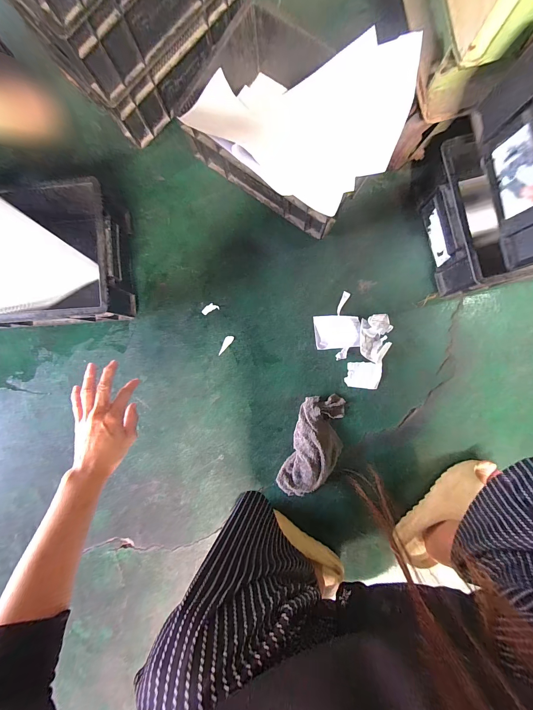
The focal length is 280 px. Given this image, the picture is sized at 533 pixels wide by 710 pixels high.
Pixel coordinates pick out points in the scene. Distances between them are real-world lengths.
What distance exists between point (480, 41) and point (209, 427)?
0.71 m

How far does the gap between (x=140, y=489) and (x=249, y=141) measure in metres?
0.71

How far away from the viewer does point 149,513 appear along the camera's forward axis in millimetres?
604

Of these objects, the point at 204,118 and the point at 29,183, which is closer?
the point at 204,118

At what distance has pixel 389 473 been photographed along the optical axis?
22.29 inches

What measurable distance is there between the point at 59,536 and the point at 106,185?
654mm

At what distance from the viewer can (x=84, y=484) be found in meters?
0.34

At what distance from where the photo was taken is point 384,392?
0.57 m

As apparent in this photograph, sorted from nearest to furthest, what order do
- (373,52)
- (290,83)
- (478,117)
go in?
1. (478,117)
2. (373,52)
3. (290,83)

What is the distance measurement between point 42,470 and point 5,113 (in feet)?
2.42

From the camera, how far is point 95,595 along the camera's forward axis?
1.987ft

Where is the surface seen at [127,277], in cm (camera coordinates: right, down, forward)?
(-30.0, -16.7, 59.6)

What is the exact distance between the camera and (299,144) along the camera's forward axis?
0.46 m

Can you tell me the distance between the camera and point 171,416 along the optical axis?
0.59m

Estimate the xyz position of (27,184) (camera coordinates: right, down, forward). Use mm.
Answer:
(-497, -355, 574)

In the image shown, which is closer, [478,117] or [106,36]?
[478,117]

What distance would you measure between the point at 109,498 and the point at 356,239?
2.513 feet

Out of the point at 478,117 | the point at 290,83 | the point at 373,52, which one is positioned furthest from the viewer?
the point at 290,83

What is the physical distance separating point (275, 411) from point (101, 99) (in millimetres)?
683

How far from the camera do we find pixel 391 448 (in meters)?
0.57

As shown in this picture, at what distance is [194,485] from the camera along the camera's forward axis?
59.8 cm

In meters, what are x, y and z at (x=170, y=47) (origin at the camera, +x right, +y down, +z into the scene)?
(-0.178, -0.573, 0.514)
